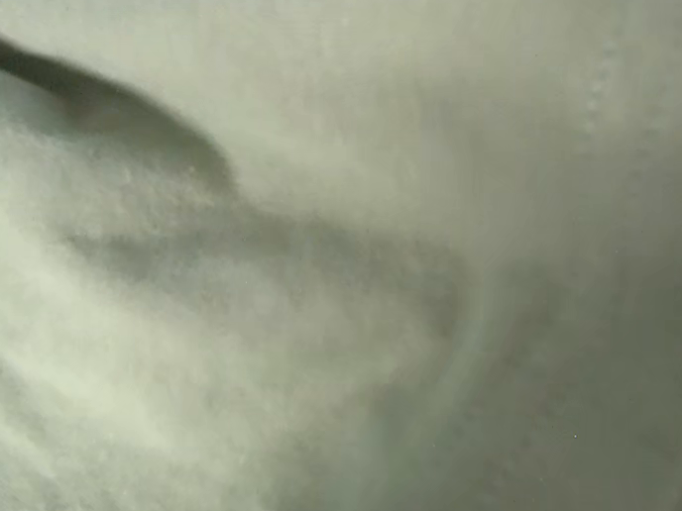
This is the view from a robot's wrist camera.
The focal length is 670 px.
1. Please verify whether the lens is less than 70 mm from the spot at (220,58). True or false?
false
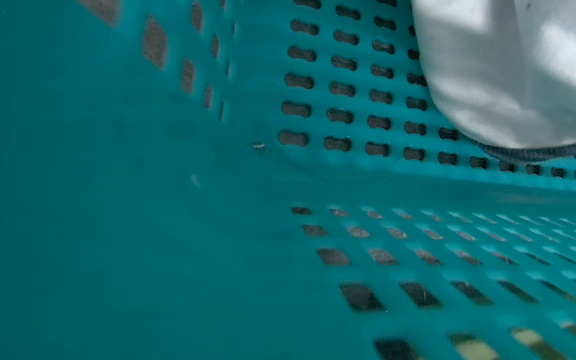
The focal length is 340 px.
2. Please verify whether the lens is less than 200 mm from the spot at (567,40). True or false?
true
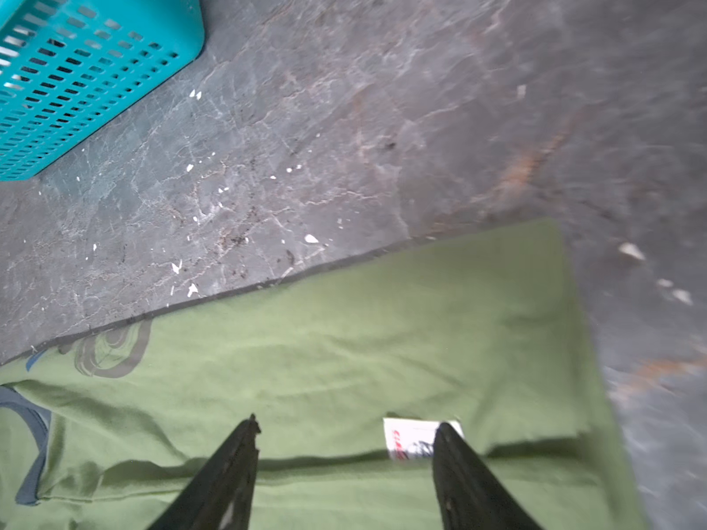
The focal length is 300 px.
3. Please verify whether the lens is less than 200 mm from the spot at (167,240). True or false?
false
